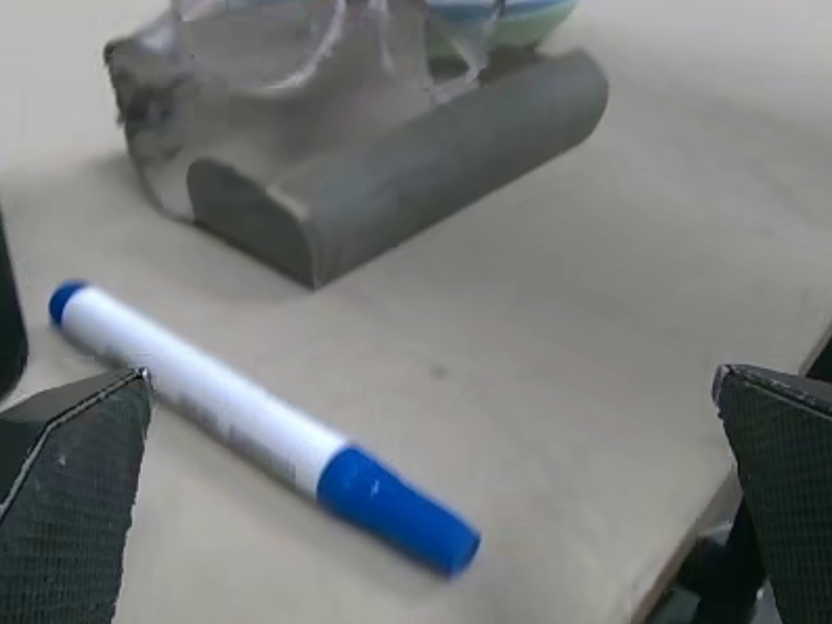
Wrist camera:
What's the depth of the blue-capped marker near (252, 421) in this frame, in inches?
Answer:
about 7 in
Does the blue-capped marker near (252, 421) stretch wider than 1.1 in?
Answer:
no
